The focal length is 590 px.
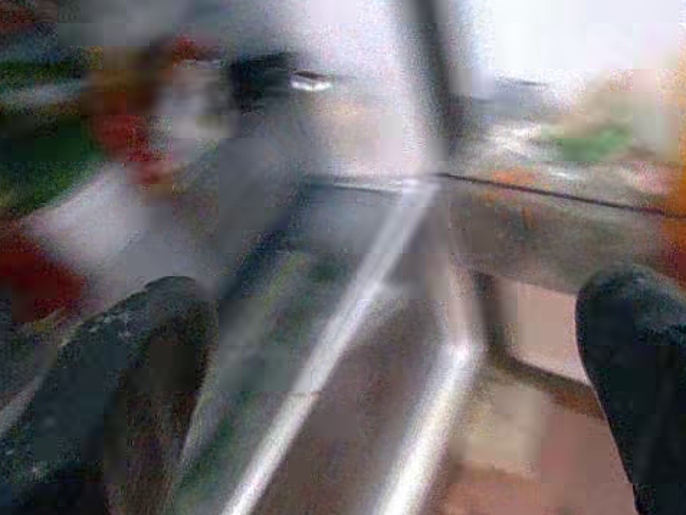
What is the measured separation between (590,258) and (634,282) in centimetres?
27.9

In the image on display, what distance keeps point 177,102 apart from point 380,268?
20.5 cm

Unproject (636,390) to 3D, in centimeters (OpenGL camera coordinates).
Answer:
(4.1, -1.8, -7.9)

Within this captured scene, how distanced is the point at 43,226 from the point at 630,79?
38.6 centimetres

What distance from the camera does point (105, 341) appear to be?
0.072m

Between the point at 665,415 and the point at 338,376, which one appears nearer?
the point at 665,415

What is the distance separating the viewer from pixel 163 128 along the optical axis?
432 millimetres

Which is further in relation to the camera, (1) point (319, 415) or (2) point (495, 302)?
(2) point (495, 302)

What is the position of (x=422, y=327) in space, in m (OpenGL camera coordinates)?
(0.082, -0.073, -0.606)

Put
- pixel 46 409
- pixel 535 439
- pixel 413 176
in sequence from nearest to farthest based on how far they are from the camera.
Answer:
pixel 46 409 → pixel 413 176 → pixel 535 439

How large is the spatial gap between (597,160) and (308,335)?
0.259 meters

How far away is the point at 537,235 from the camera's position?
1.181 feet

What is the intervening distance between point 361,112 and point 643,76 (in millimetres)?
230

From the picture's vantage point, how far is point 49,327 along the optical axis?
0.383 metres

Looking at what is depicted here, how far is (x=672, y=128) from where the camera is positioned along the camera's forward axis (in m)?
0.345

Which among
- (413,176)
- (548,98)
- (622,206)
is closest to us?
(622,206)

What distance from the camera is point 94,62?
0.434m

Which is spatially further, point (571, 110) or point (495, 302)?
point (495, 302)

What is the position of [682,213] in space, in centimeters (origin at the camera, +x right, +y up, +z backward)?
(18.0, 2.3, -30.4)

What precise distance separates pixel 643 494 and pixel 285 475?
1.200 ft

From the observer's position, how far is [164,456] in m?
0.081

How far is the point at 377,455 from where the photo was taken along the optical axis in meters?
0.589

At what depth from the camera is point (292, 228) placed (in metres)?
0.567
